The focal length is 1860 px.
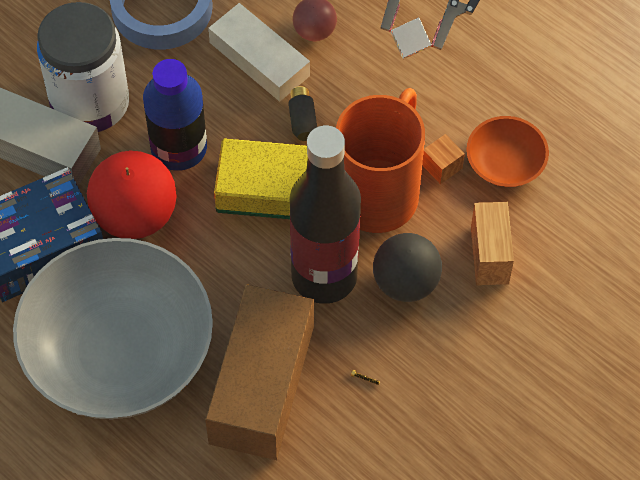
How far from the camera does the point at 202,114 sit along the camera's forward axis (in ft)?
5.517

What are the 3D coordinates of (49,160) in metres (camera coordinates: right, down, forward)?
(-0.247, -0.072, 1.692)

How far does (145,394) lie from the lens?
1.612 m

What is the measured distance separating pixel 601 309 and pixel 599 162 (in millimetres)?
153

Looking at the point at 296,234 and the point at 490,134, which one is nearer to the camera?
the point at 296,234

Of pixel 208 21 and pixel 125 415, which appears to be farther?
pixel 208 21

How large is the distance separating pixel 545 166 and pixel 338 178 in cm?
28.2

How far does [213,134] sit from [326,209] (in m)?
0.256

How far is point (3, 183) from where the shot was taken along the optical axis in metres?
1.723

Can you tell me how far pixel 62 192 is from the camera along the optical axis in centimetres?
166.2

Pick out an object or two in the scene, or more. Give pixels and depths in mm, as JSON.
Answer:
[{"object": "sponge", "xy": [257, 177], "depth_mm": 1684}, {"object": "plug", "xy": [302, 112], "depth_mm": 1732}]

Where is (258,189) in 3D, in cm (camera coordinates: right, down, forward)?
(-5.6, -4.6, 167.8)

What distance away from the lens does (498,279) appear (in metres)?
1.665

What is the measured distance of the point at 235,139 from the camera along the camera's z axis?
170.5cm

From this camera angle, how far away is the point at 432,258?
5.336 ft

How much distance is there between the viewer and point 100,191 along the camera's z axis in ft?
5.394

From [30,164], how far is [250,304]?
10.61 inches

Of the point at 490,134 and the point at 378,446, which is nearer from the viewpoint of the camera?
the point at 378,446
